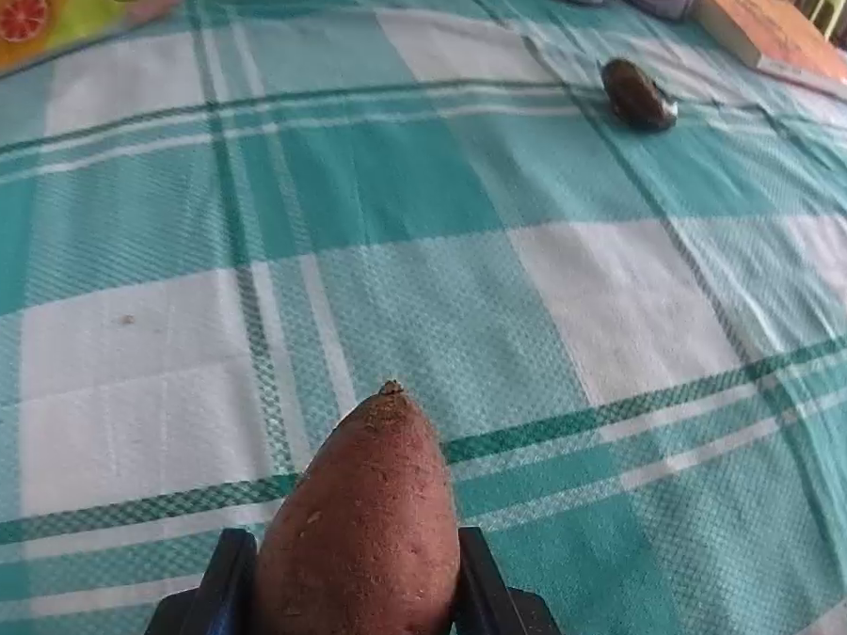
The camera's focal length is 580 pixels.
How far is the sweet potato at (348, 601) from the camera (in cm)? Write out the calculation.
Actual size ≈ 3.6 cm
Edges: (254, 585), (449, 620)
Size in pixels = √((449 - 254)² + (620 - 585)²) = 198 px
Distance = focal length · actual size / size in pixels = 580 · 3.6 / 198 = 10.5 cm
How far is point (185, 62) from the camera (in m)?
0.25
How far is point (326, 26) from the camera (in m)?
0.27
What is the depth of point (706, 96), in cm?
28.7
